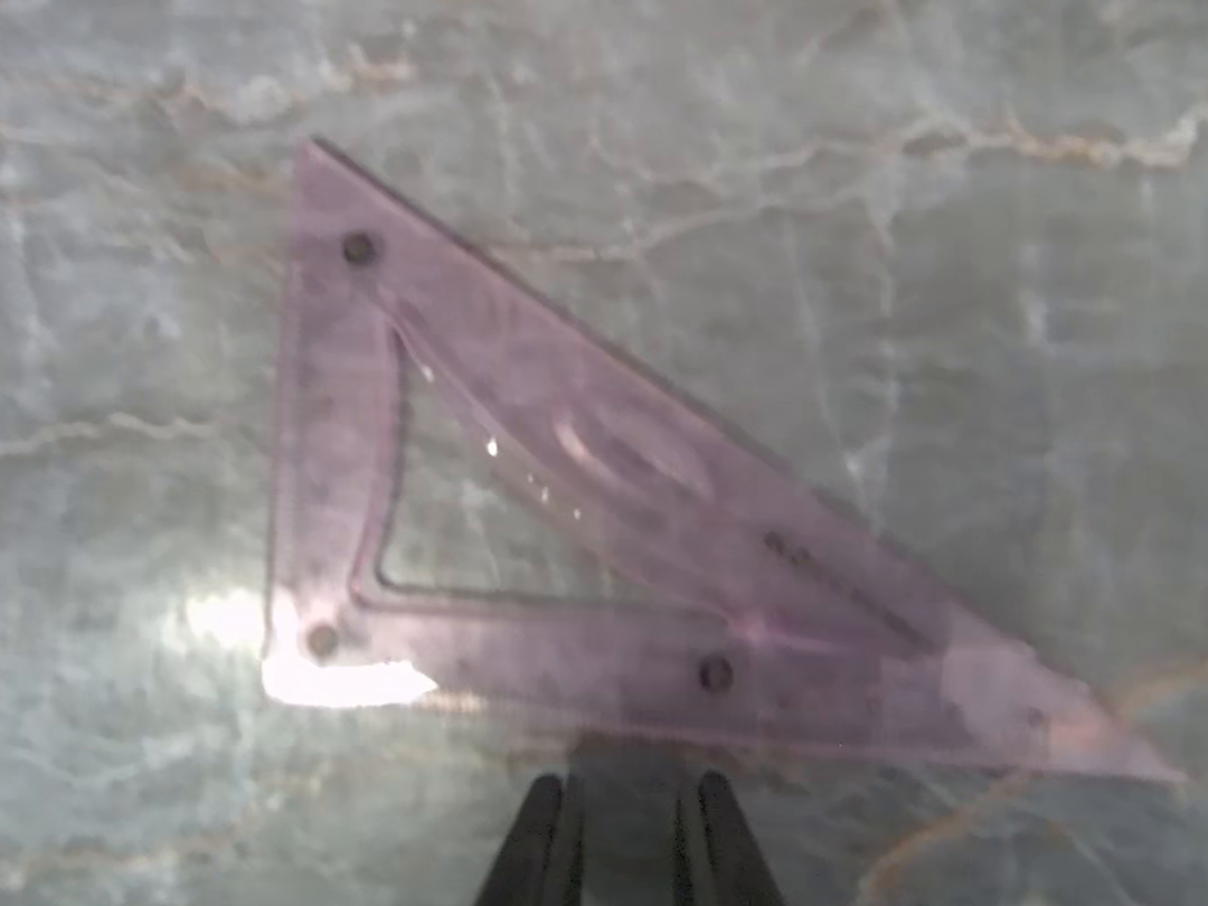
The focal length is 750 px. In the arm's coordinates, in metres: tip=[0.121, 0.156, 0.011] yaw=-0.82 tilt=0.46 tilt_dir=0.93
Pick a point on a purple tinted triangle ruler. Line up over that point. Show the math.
Purple tinted triangle ruler: at (811, 645)
Going straight down, the gripper lands at: (622, 811)
Gap right in the picture ≈ 0.024 m
Gap up in the picture ≈ 0.021 m
Picture right, in the arm's axes = (cos(yaw), sin(yaw)) = (cos(-0.82), sin(-0.82)) = (0.682, -0.731)
Picture up, in the arm's axes = (-sin(yaw), cos(yaw)) = (0.731, 0.682)
Move = gap right × picture right + gap up × picture up = 0.024 × (0.682, -0.731) + 0.021 × (0.731, 0.682) = (0.032, -0.003) m
Goal = tip + move = (0.121, 0.156) + (0.032, -0.003) = (0.153, 0.153) m
Length of the move = √(0.032² + (-0.003)²) = 0.032 m
Already lined up (within 0.02 m)? 0.032 ≥ 0.02, so no
